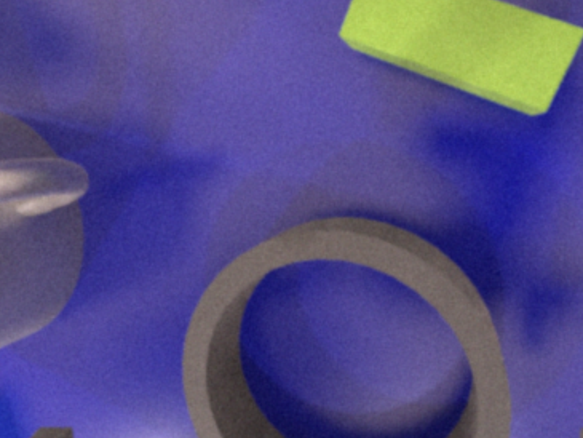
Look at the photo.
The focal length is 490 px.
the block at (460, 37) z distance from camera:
11.5 cm
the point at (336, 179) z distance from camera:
15.0 cm
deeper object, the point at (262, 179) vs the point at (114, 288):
the point at (114, 288)
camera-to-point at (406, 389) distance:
15.3 cm
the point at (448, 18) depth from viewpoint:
11.6 cm
